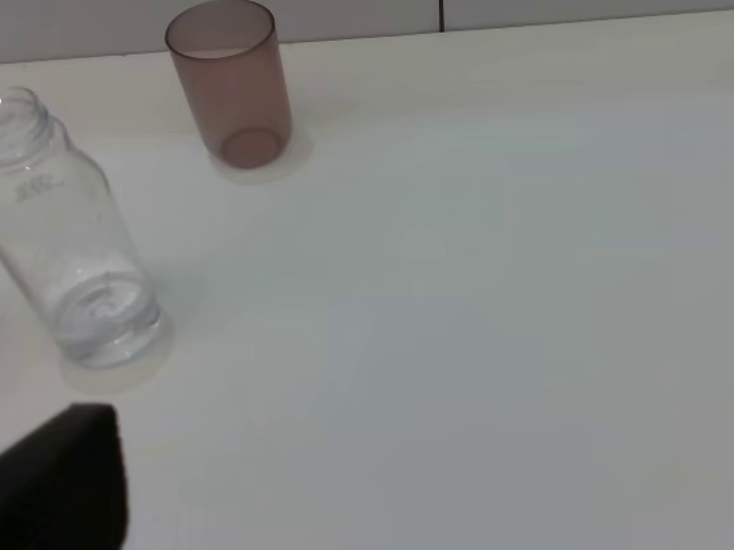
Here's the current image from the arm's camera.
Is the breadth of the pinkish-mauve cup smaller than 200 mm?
yep
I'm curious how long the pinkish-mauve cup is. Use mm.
116
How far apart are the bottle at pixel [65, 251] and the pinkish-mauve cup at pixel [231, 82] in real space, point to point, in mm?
176
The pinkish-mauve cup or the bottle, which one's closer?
bottle
